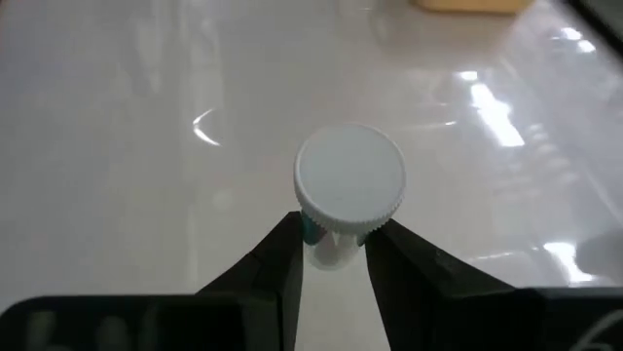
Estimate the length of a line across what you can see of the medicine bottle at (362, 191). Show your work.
Actual size ≈ 2.3 cm
Endpoints: (300, 204), (405, 183)
Size in pixels = √((405 − 300)² + (204 − 183)²) = 107 px
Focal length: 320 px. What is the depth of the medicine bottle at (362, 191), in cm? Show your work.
Distance = focal length × actual size ÷ size in pixels = 320 × 2.3 ÷ 107 = 6.9 cm
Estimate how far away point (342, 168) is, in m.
0.07
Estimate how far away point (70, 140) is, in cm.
23.5
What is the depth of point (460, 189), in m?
0.26
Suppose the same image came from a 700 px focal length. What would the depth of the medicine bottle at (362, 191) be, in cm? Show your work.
Distance = focal length × actual size ÷ size in pixels = 700 × 2.3 ÷ 107 = 15.0 cm
